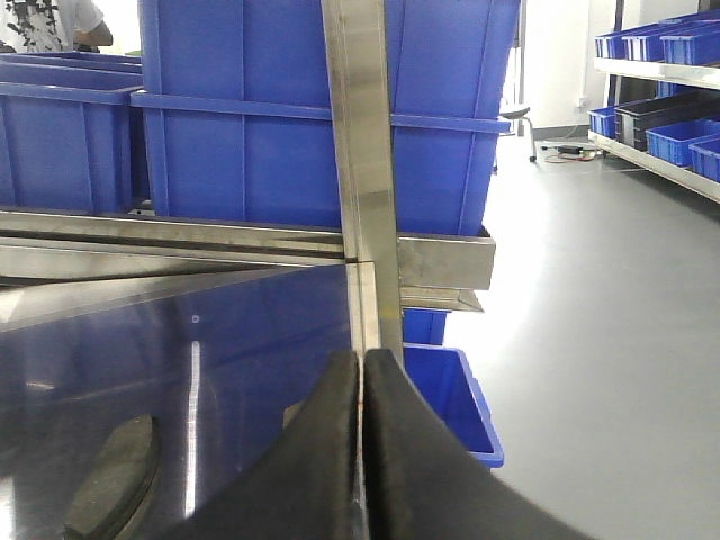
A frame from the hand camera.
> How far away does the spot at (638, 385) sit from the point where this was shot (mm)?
1749
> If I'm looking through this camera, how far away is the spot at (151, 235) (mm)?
709
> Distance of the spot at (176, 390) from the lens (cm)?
44.1
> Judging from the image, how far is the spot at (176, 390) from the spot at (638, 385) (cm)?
168.5
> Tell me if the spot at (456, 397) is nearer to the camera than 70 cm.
Nope.
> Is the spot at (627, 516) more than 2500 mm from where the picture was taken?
Nope.
